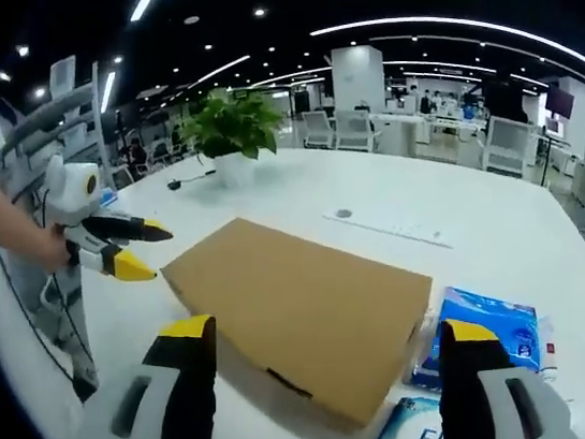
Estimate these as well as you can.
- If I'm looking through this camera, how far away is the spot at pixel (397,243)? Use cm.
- approx. 39.1 centimetres
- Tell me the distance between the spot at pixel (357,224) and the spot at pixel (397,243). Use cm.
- approx. 10.2 centimetres
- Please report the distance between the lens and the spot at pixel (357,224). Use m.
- approx. 0.469 metres
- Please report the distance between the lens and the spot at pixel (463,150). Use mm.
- approx. 2092 millimetres
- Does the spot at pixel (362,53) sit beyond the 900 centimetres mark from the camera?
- no
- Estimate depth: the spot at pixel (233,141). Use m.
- approx. 0.647 metres
